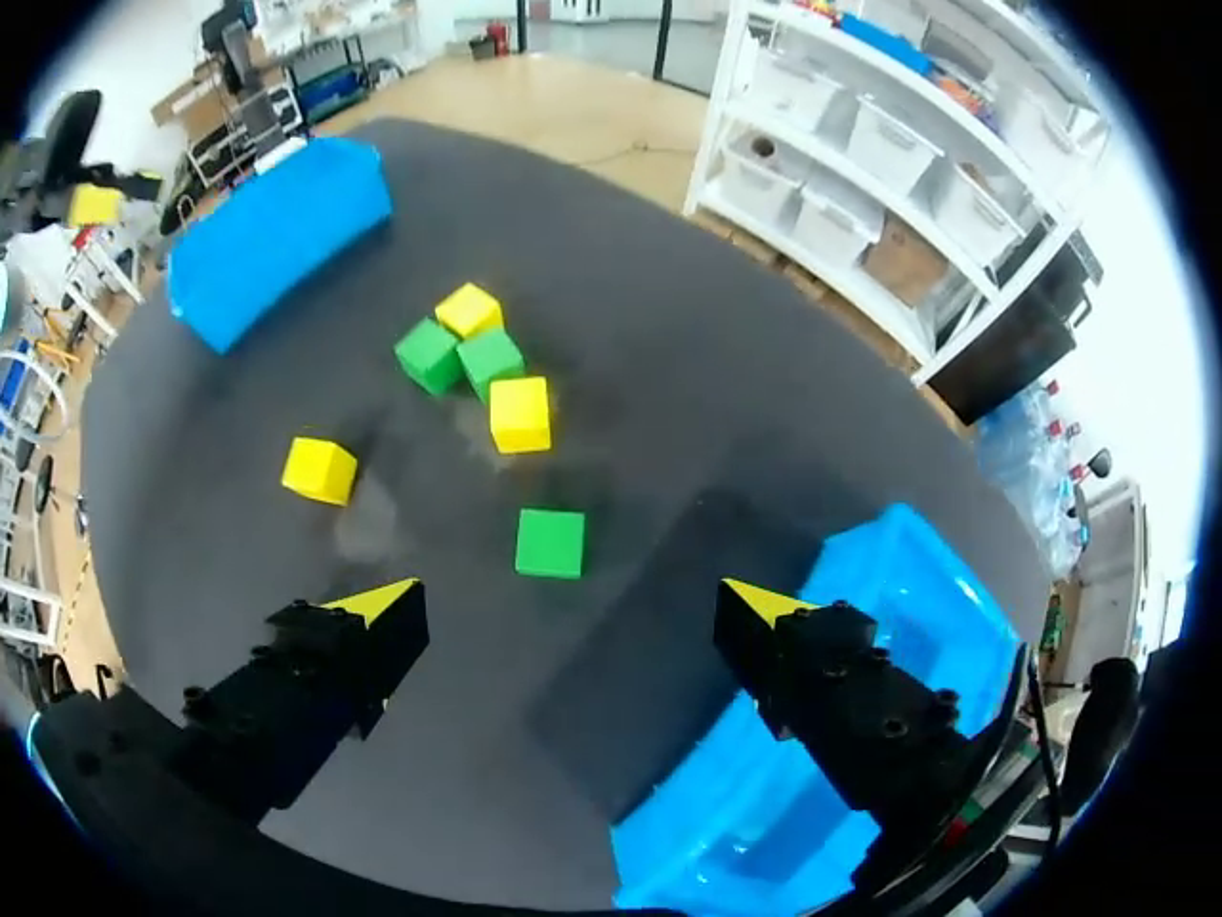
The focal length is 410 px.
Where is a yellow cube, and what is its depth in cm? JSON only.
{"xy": [520, 415], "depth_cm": 20.4}
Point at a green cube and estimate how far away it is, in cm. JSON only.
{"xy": [548, 535], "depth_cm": 18.1}
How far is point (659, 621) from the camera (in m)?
0.194
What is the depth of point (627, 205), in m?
0.321
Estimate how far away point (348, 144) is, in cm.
27.3
